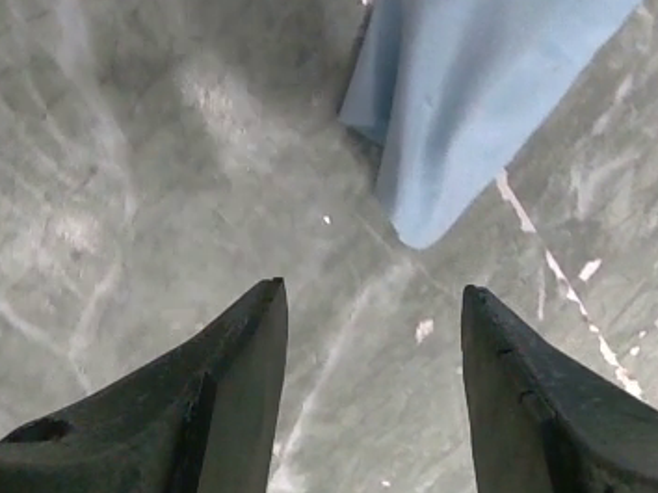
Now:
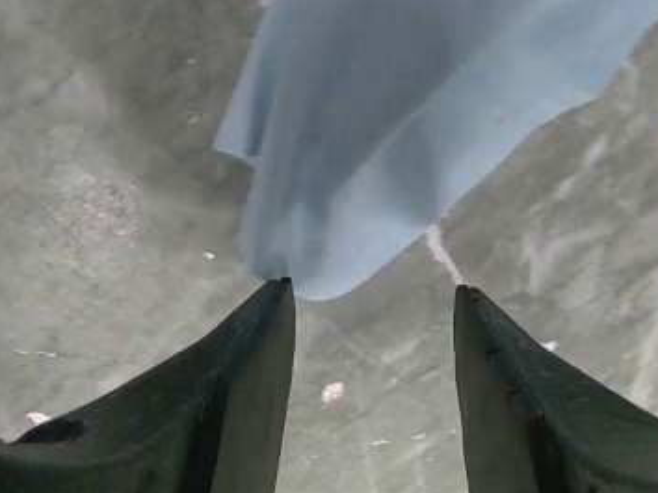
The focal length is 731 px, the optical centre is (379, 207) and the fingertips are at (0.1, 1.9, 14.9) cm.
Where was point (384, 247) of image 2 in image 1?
[466, 193]
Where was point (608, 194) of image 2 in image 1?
[635, 124]
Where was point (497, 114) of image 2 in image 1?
[552, 67]
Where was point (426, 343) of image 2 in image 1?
[498, 274]
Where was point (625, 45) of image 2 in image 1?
out of view
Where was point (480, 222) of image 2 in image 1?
[537, 161]
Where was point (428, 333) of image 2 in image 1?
[499, 265]
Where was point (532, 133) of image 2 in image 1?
[575, 80]
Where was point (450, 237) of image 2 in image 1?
[515, 177]
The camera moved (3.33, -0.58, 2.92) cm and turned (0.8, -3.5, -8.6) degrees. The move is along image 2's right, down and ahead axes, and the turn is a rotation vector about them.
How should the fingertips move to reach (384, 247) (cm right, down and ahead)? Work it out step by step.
Same point in image 1: (466, 193)
Lens distortion: small
Corrected for the turn = (466, 193) rotated by (-0.8, 3.5, 8.6) degrees = (512, 220)
Shift in x = 512 - 384 = 128 px
Pixels from centre = 512 - 379 = 133 px
Depth = (focal length * move right - pixels from centre * move ahead) / shift = (731 * 3.33 - 133 * 2.92) / 128 = (2434.23 - 388.36) / 128 = 2045.87 / 128 = 16.0 cm
Right of the camera = (x - centre x) * depth / focal length = (384 - 379) * 16.0 / 731 = 0.1 cm
Down from the camera = (y - centre y) * depth / focal length = (247 - 207) * 16.0 / 731 = 0.9 cm
Offset = (right, down, depth) - fingertips = (0.1, 0.9, 16.0) - (0.1, 1.9, 14.9) = (0.0, -1.0, 1.1) cm
Would closing now pinch that exact spot? maybe
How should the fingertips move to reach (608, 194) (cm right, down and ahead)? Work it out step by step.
Same point in image 1: (635, 124)
Lens distortion: small
Corrected for the turn = (635, 124) rotated by (-0.8, 3.5, 8.6) degrees = (695, 176)
Shift in x = 695 - 608 = 87 px
Pixels from centre = 695 - 379 = 316 px
Depth = (focal length * move right - pixels from centre * move ahead) / shift = (731 * 3.33 - 316 * 2.92) / 87 = (2434.23 - 922.72) / 87 = 1511.51 / 87 = 17.4 cm
Right of the camera = (x - centre x) * depth / focal length = (608 - 379) * 17.4 / 731 = 5.5 cm
Down from the camera = (y - centre y) * depth / focal length = (194 - 207) * 17.4 / 731 = -0.3 cm
Offset = (right, down, depth) - fingertips = (5.5, -0.3, 17.4) - (0.1, 1.9, 14.9) = (5.4, -2.2, 2.5) cm
Would closing now pinch that exact spot? no
